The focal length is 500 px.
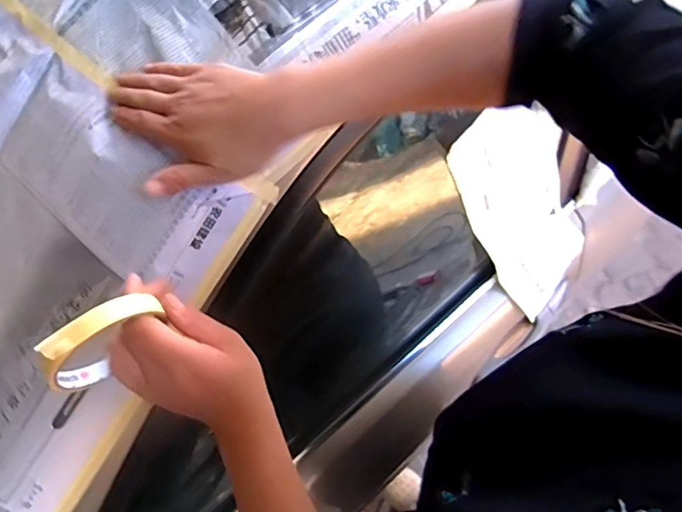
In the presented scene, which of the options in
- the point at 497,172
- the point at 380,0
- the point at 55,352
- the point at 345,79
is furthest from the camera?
the point at 497,172

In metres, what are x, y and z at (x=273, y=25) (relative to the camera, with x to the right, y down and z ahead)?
(-0.056, -0.189, 0.408)

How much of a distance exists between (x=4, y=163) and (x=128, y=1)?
19.0 centimetres

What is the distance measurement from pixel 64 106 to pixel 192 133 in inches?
5.98

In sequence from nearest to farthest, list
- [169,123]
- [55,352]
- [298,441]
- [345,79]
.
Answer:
[55,352]
[345,79]
[169,123]
[298,441]

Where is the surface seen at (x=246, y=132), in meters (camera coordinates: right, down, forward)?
(-0.070, -0.091, 0.365)

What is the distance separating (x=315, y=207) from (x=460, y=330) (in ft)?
1.093

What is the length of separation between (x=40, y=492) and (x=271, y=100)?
0.406 m

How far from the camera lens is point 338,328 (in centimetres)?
89.3

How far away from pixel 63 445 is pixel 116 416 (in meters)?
0.051

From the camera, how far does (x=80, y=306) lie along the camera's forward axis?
0.420 m

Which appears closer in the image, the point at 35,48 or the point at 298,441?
the point at 35,48

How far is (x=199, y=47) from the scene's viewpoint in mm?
431

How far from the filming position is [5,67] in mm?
456

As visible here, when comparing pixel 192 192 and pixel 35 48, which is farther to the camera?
pixel 35 48

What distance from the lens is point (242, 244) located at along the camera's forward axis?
17.29 inches

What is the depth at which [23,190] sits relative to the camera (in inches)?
17.50

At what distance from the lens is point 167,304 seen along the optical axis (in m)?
0.351

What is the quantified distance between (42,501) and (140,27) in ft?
1.445

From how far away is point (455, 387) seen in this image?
90.5cm

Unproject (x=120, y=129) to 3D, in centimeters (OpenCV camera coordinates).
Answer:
(-18.9, -10.9, 42.0)

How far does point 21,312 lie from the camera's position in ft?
1.435
